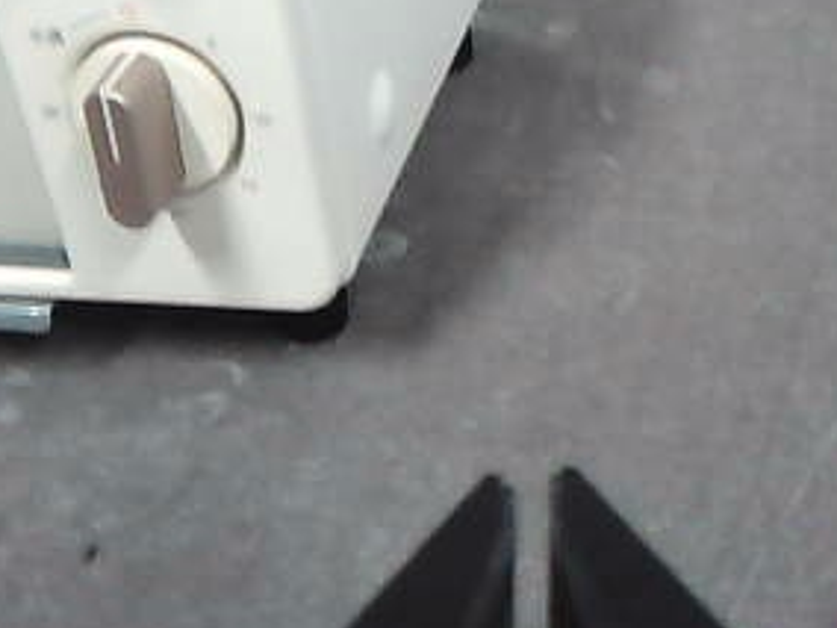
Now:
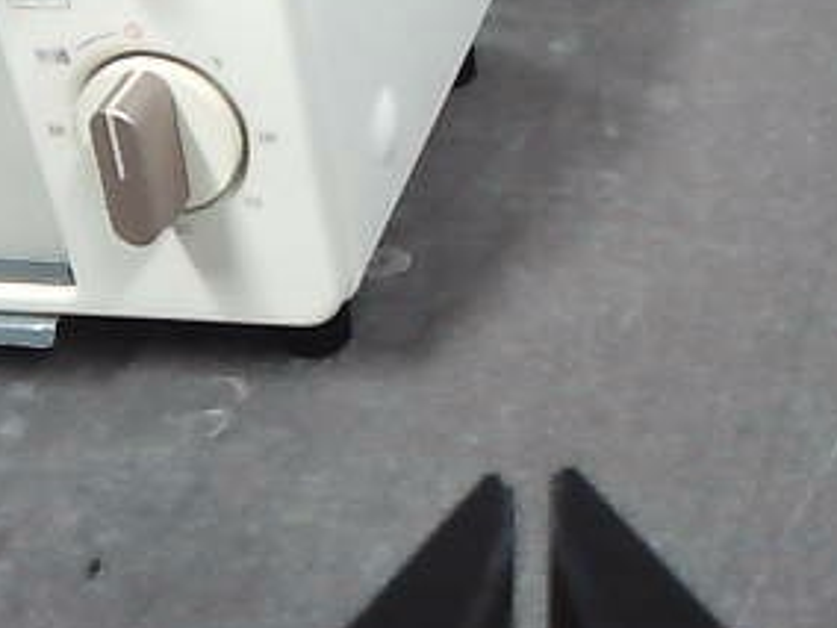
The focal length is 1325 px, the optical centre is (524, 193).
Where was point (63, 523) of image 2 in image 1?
[60, 508]
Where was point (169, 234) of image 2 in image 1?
[164, 217]
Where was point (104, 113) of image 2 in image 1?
[98, 95]
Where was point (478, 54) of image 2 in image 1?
[475, 36]
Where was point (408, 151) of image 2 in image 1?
[405, 135]
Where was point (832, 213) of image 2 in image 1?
[831, 197]
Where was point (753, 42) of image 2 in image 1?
[751, 25]
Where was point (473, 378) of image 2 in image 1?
[470, 362]
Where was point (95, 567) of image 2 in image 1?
[92, 553]
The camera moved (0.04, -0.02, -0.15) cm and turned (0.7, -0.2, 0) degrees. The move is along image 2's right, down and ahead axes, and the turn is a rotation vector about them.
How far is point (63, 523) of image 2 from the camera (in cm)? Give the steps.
Match in image 1: (60, 508)
Lens distortion: small
With the camera's turn undone = (60, 508) rotated by (-0.7, 0.2, 0) degrees = (64, 525)
Shift in y = 525 - 523 = 2 px, too small to triangulate
Estimated depth ≈ 29.2 cm
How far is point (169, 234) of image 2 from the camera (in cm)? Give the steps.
Match in image 1: (164, 217)
Lens distortion: small
With the camera's turn undone = (164, 217) rotated by (-0.7, 0.2, 0) degrees = (169, 233)
Shift in y = 233 - 234 = -1 px, too small to triangulate
Estimated depth ≈ 29.2 cm
